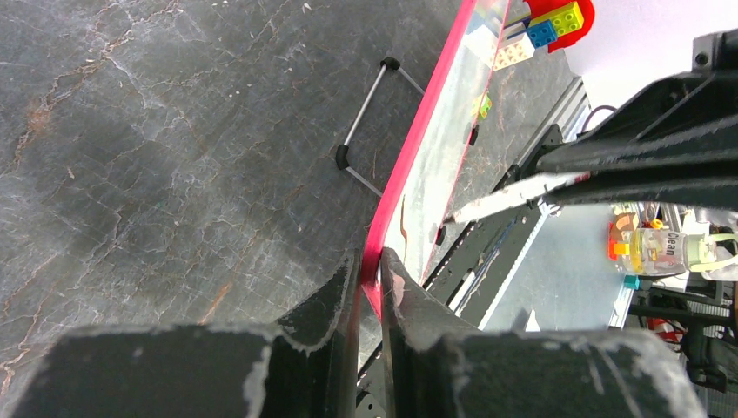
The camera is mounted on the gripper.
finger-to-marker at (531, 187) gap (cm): 8.3
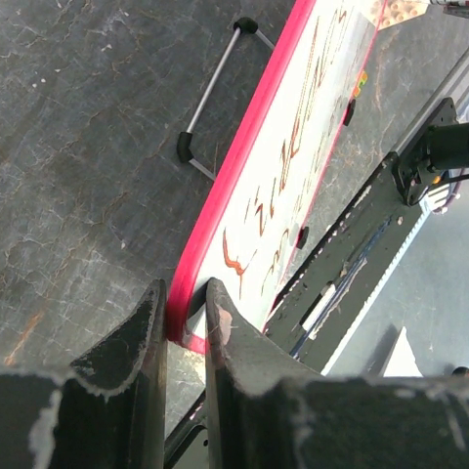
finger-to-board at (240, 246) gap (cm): 2.7
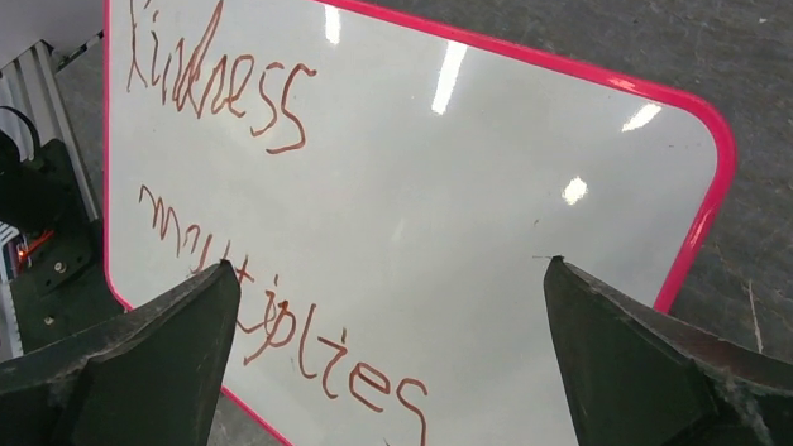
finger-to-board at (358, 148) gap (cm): 15.0
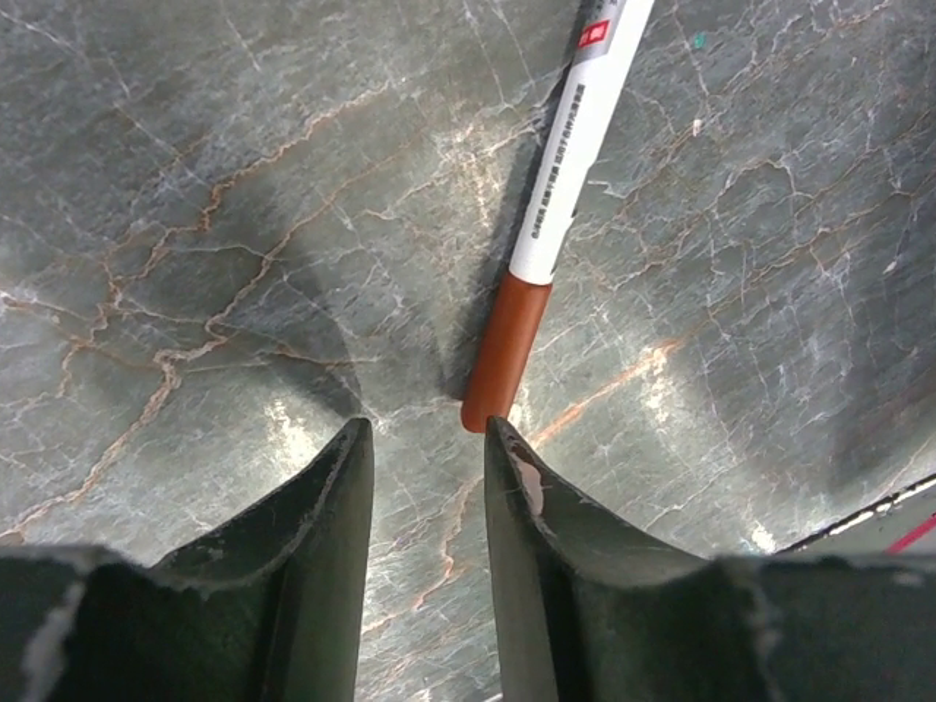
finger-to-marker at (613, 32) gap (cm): 9.1
